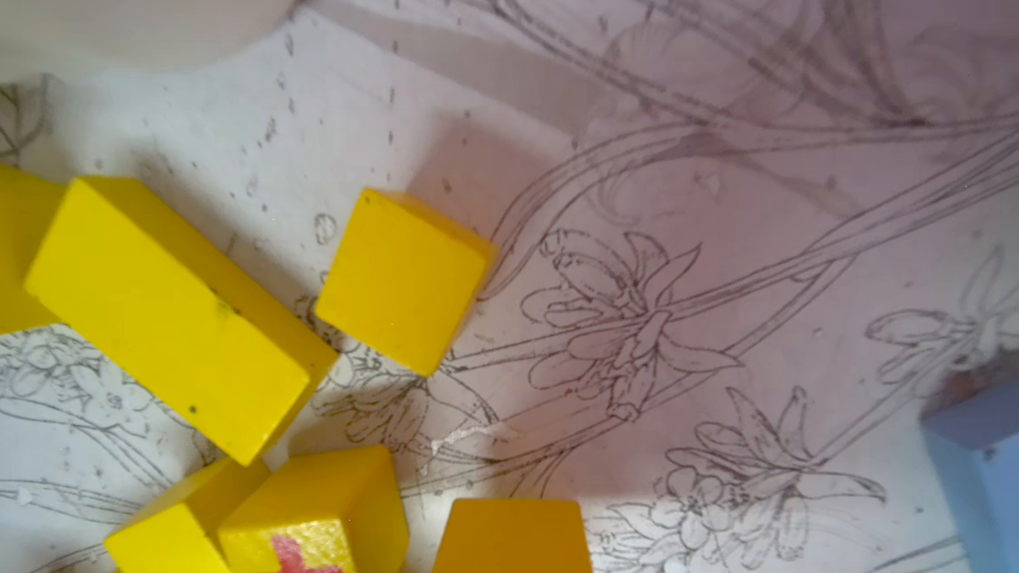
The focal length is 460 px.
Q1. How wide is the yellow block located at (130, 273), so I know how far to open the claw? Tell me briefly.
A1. Side to side, the width of the yellow block located at (130, 273) is about 3.3 cm.

